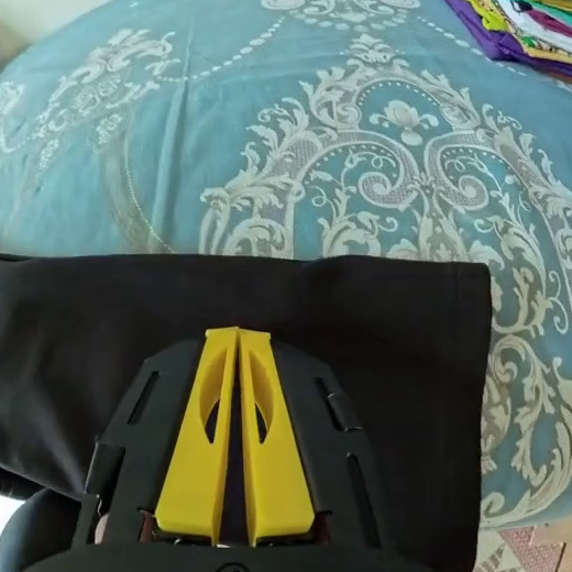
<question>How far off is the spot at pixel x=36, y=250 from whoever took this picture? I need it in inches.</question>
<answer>The spot at pixel x=36, y=250 sits about 10.6in away.</answer>
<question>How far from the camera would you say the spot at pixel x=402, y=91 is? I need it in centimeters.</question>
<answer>I'd estimate 25.8cm.</answer>
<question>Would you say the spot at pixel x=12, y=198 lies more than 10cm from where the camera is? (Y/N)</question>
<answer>Y</answer>
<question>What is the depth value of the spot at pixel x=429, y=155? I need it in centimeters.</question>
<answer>Approximately 23.2cm.</answer>
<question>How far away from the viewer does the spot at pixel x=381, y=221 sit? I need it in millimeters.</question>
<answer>I'd estimate 218mm.</answer>
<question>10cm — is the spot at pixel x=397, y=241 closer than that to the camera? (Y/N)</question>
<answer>N</answer>
